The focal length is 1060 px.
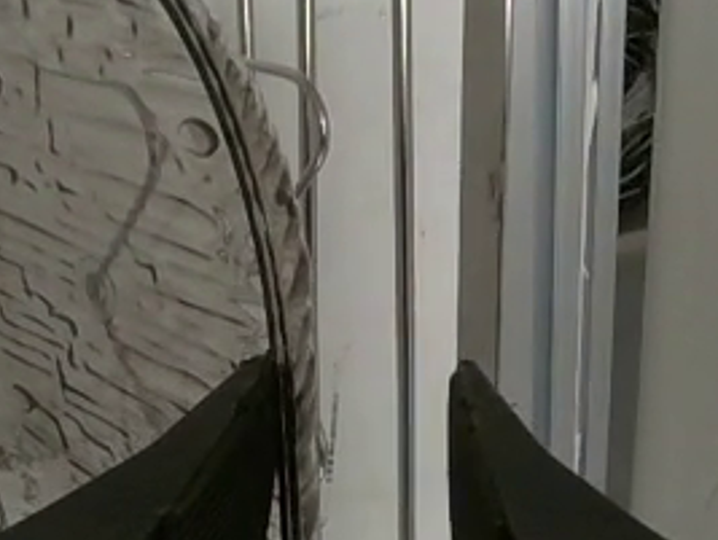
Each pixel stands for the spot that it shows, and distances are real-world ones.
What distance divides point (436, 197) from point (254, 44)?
0.238 ft

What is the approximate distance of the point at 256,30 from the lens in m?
0.265

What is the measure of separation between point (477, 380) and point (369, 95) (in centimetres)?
16.0

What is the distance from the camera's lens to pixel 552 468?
0.102 meters

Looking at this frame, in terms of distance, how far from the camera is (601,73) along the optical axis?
1.159 ft

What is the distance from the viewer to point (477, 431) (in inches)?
4.46

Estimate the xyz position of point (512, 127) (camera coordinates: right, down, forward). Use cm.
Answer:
(4.7, -4.4, 32.1)

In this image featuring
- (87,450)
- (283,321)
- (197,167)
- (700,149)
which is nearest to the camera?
(283,321)

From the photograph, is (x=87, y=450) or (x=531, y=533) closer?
(x=531, y=533)

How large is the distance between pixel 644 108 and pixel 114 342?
0.245 metres

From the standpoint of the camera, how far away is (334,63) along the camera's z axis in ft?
0.905

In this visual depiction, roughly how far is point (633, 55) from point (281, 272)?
10.60 inches

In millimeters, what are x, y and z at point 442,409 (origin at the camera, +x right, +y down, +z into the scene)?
(26, 44, 329)

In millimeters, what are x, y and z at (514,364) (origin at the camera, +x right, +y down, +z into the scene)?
(52, 31, 349)

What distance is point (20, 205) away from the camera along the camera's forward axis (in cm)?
19.8

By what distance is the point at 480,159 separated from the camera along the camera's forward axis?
0.313m

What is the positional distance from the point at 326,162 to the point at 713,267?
0.536 feet

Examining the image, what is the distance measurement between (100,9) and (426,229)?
0.510 ft

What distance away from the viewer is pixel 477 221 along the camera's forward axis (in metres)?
0.319

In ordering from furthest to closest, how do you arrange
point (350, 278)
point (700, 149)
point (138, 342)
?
point (700, 149)
point (350, 278)
point (138, 342)

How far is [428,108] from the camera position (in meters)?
0.294

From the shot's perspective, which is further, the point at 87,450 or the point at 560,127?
the point at 560,127
